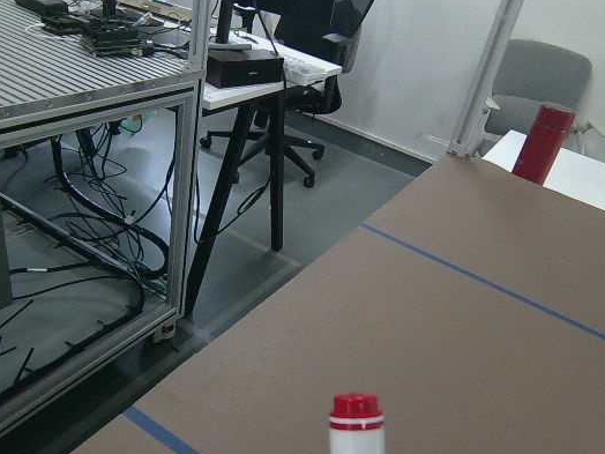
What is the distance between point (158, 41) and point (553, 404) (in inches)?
48.70

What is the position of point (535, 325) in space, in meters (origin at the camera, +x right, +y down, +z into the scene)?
(0.259, 0.109, 0.585)

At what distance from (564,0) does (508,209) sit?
2.065 meters

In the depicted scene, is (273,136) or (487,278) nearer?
(487,278)

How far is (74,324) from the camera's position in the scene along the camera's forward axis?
4.736ft

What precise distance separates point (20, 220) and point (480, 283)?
64.08 inches

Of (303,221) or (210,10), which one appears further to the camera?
(303,221)

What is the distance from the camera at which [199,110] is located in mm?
1289

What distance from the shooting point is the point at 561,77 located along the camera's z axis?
2.514 metres

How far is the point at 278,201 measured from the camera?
2.003m

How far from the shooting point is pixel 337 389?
453 millimetres

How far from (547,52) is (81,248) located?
2.188m

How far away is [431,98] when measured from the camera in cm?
285.9

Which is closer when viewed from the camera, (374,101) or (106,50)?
(106,50)

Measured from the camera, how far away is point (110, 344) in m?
1.399

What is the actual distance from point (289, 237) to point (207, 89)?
98.3 cm

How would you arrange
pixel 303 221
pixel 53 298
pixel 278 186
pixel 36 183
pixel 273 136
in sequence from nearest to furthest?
pixel 53 298 → pixel 273 136 → pixel 278 186 → pixel 36 183 → pixel 303 221

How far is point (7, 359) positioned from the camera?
4.271 ft

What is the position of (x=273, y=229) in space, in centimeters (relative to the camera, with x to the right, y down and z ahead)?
(-11.5, 0.9, 210.2)

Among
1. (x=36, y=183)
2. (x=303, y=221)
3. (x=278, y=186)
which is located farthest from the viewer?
(x=303, y=221)

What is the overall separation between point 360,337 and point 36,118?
70.9cm

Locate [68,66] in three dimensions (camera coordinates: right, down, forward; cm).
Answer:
(-45.5, -31.2, 107.3)

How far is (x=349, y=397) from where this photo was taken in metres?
0.155
